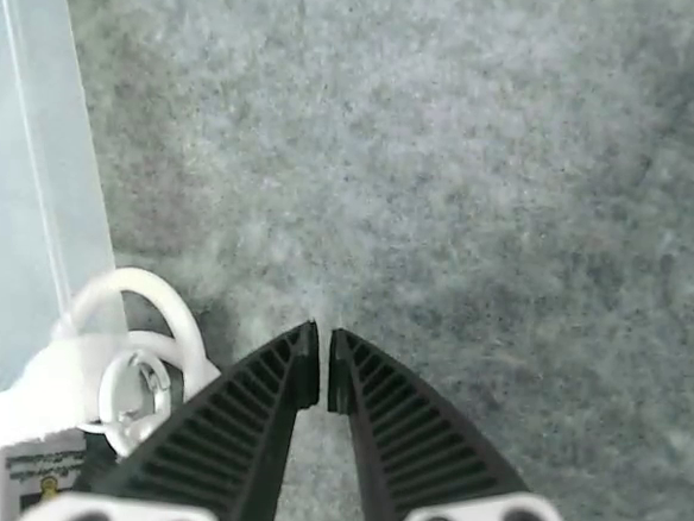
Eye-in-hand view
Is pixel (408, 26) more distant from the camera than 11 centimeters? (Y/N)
Y.
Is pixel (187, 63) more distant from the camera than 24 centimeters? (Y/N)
N.
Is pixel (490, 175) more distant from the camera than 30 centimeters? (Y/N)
N.
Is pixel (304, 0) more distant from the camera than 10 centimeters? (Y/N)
Y.
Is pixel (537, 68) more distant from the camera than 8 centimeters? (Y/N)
Y.
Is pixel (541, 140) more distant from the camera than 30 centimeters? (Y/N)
N.
